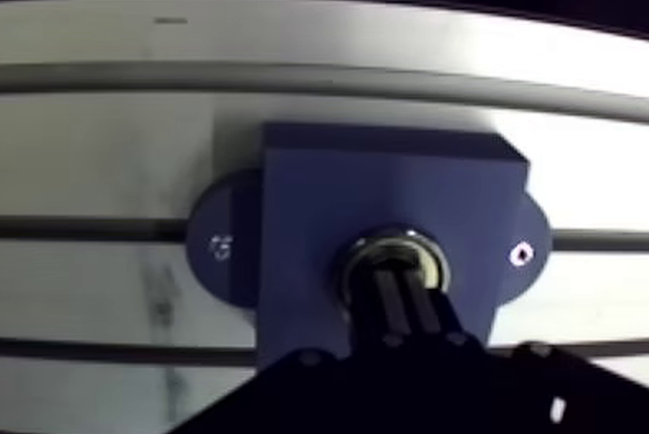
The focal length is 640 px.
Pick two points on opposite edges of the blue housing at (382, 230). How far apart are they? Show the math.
Real span ≈ 11.5 cm
Endpoints: (186, 255), (543, 211)
Span in the image = √((543 - 186)² + (255 - 211)²) = 360 px
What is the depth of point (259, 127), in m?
0.186
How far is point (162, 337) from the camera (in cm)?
21.8
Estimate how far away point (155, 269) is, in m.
0.206
